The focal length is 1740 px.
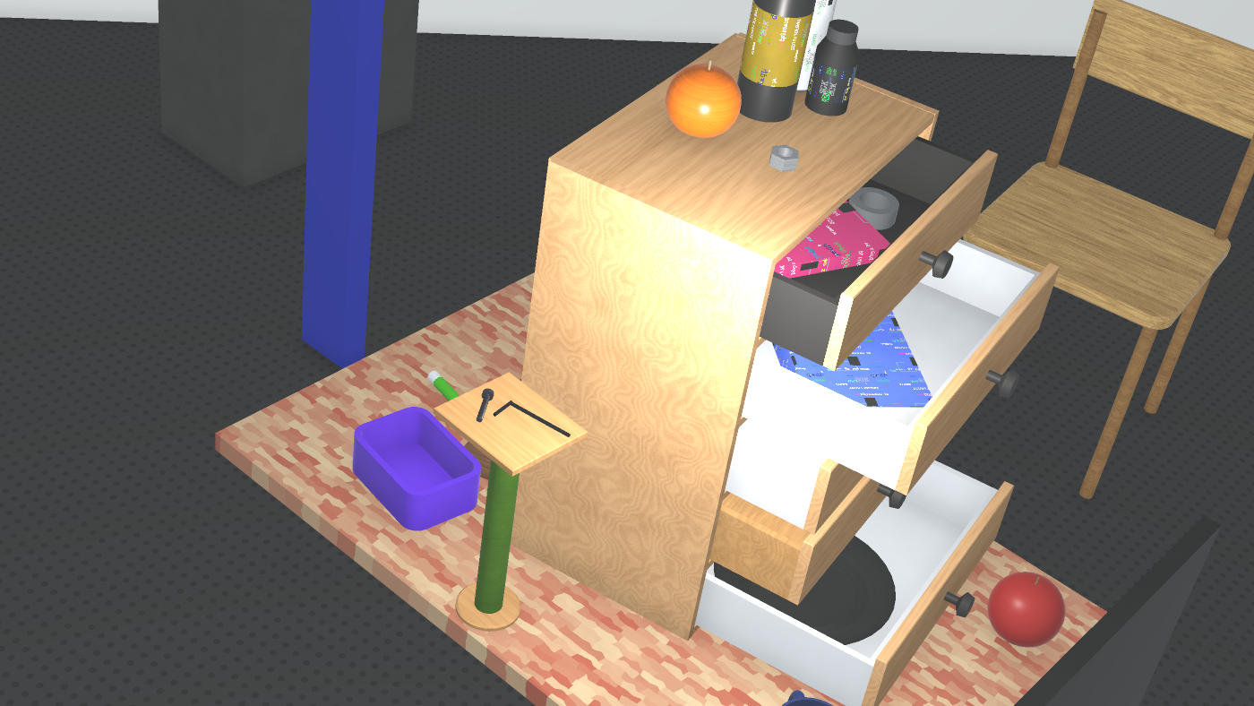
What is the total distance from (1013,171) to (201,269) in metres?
2.147

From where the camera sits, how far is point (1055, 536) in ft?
11.312

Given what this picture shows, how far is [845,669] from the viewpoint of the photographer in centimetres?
174.0

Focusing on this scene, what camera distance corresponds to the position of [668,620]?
1.820 metres

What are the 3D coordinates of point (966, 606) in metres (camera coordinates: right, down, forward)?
(0.357, 0.267, 1.830)

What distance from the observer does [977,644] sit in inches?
73.73

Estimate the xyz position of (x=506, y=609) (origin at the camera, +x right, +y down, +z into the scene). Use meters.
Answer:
(-0.125, 0.267, 1.809)

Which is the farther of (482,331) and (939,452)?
(482,331)

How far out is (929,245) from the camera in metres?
1.682

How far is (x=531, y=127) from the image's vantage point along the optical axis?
4459mm

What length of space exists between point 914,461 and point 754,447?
0.169 meters

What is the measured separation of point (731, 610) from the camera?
178.7 cm

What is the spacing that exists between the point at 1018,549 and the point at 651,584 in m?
1.763

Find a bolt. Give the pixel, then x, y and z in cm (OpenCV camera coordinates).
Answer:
(486,398), at (-13.5, 4.4, 167.2)

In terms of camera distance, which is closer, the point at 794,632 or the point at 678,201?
the point at 678,201

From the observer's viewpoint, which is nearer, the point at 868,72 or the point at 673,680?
the point at 673,680

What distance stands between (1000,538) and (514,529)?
69.55 inches

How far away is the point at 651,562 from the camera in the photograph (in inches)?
70.57
